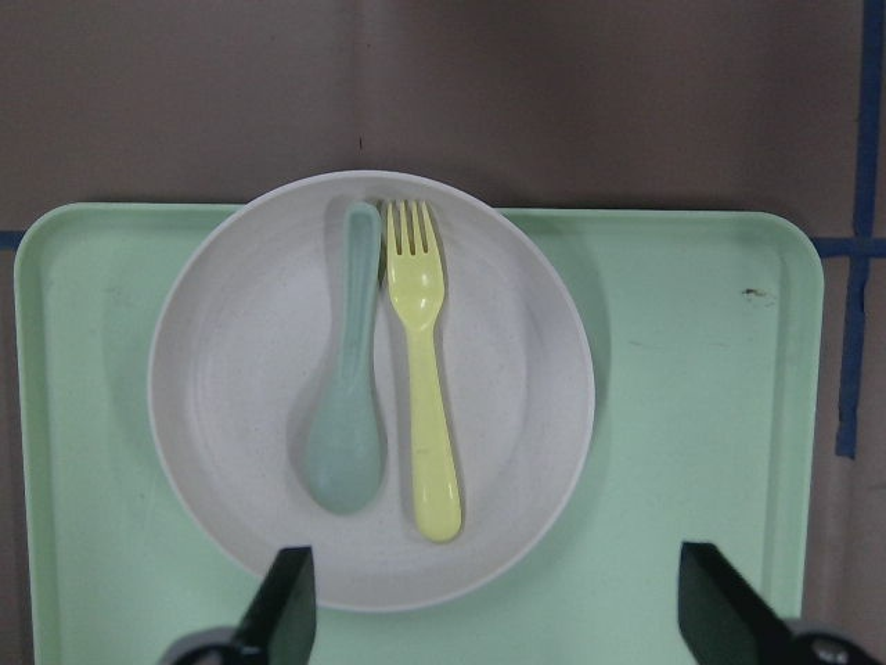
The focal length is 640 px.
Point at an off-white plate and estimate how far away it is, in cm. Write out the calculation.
Pixel: (251, 319)
Endpoints: (172, 289), (572, 490)
Span in the image = sqrt((572 - 172)^2 + (490 - 289)^2) = 448 px
Real span: about 20.2 cm
Depth = focal length * real span / span in the image = 640 * 20.2 / 448 = 28.9 cm
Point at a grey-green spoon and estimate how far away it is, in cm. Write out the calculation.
Pixel: (342, 456)
Endpoints: (340, 513), (363, 202)
Span in the image = sqrt((363 - 340)^2 + (513 - 202)^2) = 312 px
Real span: about 15.2 cm
Depth = focal length * real span / span in the image = 640 * 15.2 / 312 = 31.2 cm
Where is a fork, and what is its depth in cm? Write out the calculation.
Pixel: (417, 287)
Endpoints: (409, 202), (436, 540)
Span in the image = sqrt((436 - 409)^2 + (540 - 202)^2) = 339 px
Real span: about 16.3 cm
Depth = focal length * real span / span in the image = 640 * 16.3 / 339 = 30.8 cm
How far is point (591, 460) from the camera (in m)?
0.320
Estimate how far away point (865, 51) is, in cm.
30.4
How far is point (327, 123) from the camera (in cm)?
30.6
